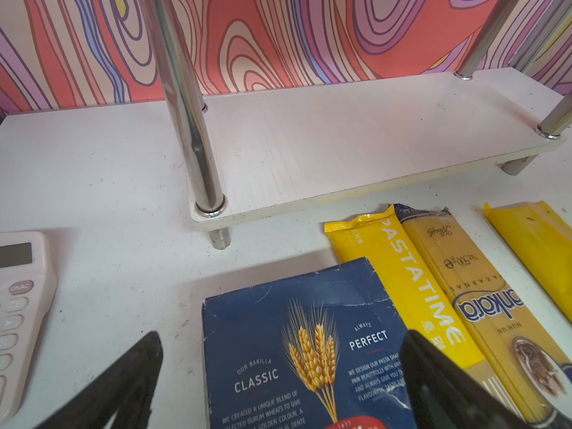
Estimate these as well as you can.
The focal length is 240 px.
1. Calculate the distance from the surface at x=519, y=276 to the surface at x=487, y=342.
Approximately 12.1 cm.
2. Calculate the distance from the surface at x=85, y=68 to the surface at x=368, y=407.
Approximately 58.8 cm.
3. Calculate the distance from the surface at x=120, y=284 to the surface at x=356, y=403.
Approximately 24.0 cm.
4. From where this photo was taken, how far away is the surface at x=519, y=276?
Approximately 28.7 cm.
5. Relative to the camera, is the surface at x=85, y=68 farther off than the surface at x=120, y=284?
Yes.
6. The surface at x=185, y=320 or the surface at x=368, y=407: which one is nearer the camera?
The surface at x=368, y=407.
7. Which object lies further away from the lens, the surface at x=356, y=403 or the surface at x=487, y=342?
The surface at x=487, y=342.
